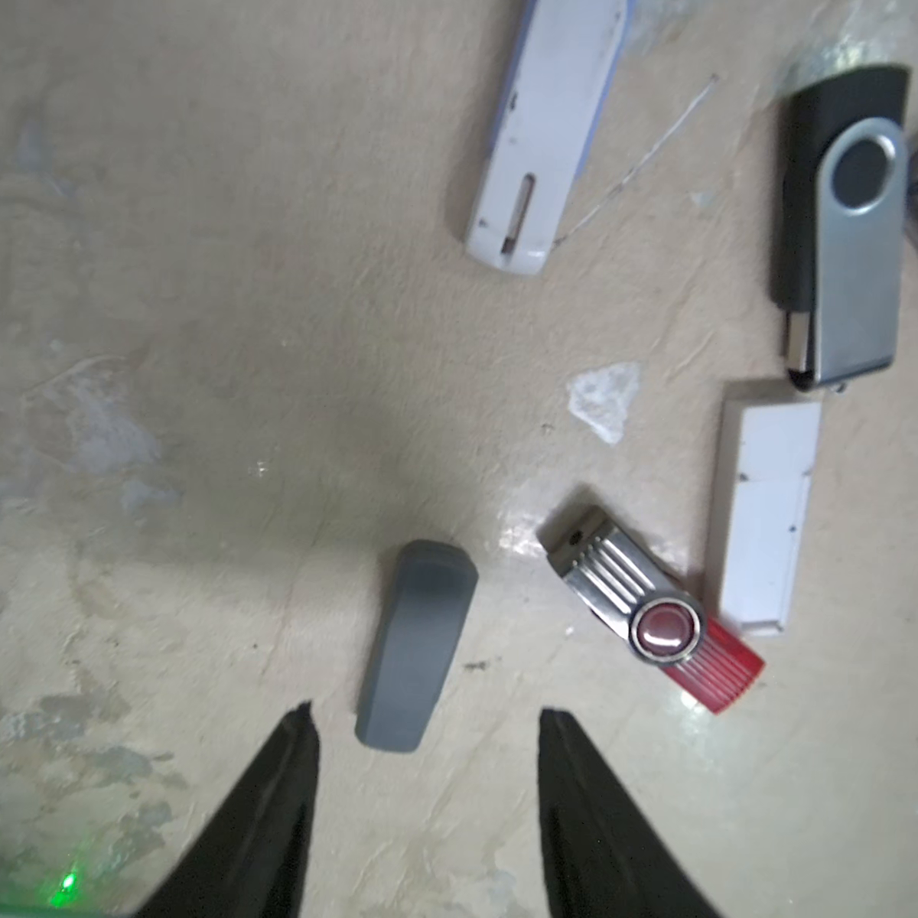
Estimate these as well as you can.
Operator: What is the depth gap between the gripper fingertips and the red drive at x=611, y=571, along the approach direction only? (Unit: centimetres)
Robot: 3.0
Operator: In the image from the wrist camera, what shift lines the gripper up on the red drive at x=611, y=571? (Unit: centimetres)
Robot: right 3.8, then up 1.2
